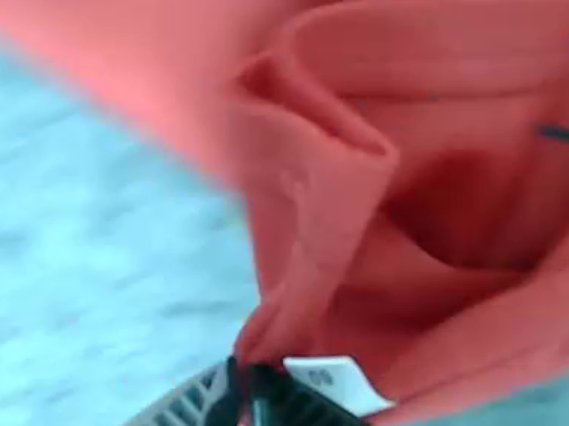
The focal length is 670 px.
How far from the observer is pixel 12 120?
13.6 cm

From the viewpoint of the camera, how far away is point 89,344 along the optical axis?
160 mm

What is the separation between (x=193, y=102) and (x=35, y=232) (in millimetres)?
48

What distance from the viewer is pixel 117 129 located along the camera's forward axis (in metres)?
0.14

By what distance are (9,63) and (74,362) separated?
0.07m

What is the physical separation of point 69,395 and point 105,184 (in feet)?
0.19

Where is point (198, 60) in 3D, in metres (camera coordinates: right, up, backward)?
(-0.015, 0.027, -0.124)

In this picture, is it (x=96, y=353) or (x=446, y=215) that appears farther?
(x=96, y=353)

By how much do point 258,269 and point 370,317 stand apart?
0.03 m

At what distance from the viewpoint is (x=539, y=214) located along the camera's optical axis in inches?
5.40

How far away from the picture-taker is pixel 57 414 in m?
0.17

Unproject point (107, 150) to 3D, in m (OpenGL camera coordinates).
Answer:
(-0.036, 0.013, -0.139)

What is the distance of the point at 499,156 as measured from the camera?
0.432 ft

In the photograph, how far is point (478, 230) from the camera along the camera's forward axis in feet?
0.46

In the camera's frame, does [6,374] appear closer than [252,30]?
No

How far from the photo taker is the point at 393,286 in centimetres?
13.9

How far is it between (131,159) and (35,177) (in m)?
0.02

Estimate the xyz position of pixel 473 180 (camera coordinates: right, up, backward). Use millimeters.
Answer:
(37, 6, -134)

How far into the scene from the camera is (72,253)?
0.15 meters
